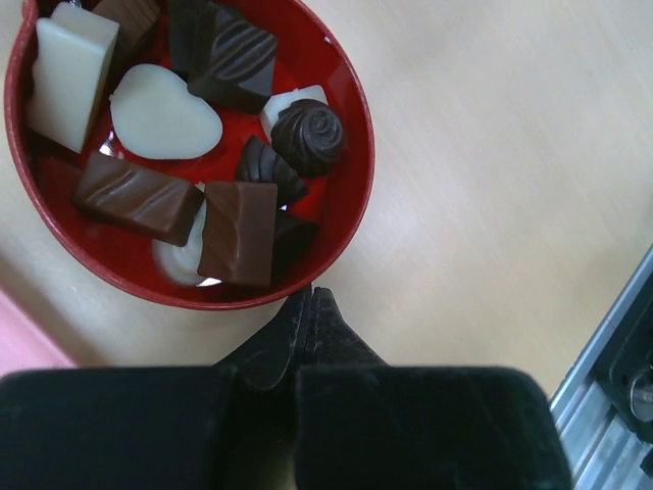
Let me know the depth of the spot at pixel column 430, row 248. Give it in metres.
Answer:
0.20 m.
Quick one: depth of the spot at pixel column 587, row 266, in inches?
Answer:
I'd estimate 9 in.
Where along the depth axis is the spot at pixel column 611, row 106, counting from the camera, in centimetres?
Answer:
Maybe 26 cm.
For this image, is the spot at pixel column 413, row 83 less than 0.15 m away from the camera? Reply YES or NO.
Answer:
NO.
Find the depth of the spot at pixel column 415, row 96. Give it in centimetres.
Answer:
Close to 20 cm.
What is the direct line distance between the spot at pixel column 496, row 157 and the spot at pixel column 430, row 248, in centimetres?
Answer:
About 7 cm.
